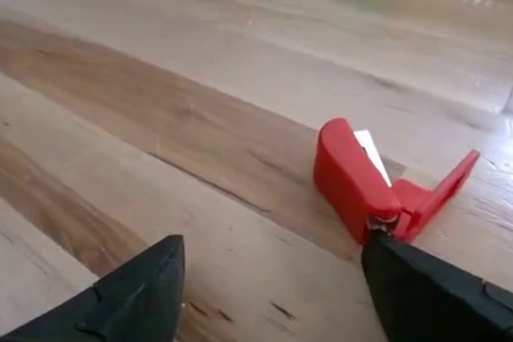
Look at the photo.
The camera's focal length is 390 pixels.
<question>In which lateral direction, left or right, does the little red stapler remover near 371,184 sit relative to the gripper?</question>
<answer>right</answer>
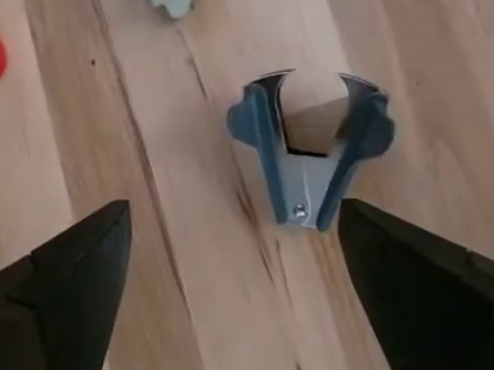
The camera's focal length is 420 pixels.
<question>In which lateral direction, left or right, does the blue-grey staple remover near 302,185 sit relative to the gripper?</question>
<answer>right</answer>
